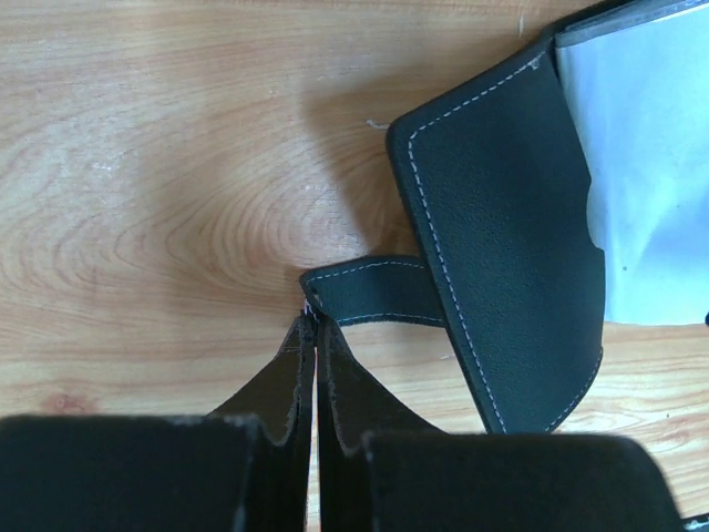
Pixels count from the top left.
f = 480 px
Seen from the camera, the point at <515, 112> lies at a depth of 0.132 m.
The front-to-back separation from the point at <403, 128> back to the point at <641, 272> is 0.053 m.
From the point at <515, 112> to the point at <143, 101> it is 0.097 m.
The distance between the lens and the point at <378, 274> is 0.152 m.
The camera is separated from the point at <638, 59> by 0.132 m.
